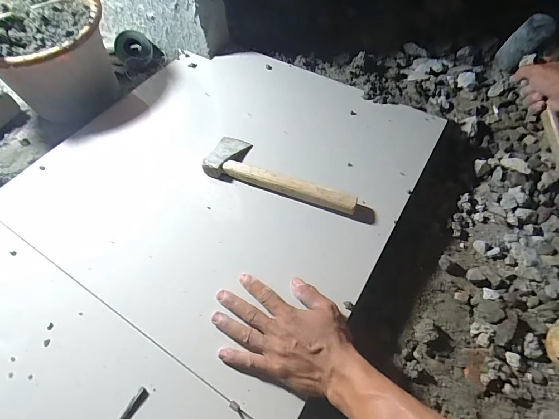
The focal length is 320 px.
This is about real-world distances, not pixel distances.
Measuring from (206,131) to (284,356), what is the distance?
21.62 inches

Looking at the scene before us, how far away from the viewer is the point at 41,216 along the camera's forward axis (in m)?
0.507

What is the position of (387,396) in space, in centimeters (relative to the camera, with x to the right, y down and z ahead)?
(10.0, 17.4, 29.6)

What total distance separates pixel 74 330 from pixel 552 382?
62.9cm

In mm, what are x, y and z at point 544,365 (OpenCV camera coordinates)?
(355, 210, 427)

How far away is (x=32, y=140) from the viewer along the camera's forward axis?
658 mm

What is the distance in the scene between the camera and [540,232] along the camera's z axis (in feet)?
1.738

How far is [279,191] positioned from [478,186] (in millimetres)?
375

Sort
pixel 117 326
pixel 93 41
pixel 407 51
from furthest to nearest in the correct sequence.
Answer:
1. pixel 407 51
2. pixel 93 41
3. pixel 117 326

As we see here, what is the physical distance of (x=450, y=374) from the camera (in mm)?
430

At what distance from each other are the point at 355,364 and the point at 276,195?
0.908ft

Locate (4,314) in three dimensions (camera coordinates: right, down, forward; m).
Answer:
(-0.366, 0.140, 0.425)

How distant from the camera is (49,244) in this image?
0.480 meters

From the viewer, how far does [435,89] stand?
0.723 m

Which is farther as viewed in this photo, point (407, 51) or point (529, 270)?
point (407, 51)

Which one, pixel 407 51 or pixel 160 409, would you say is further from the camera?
pixel 407 51

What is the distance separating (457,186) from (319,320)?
386 mm

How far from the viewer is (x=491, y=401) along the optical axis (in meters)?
0.414

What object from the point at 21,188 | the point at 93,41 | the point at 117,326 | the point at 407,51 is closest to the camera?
the point at 117,326

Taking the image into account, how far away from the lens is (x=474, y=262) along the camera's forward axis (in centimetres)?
51.3

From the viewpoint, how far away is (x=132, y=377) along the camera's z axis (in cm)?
38.7

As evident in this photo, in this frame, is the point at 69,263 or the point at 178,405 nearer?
the point at 178,405

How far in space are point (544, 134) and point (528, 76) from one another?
151mm
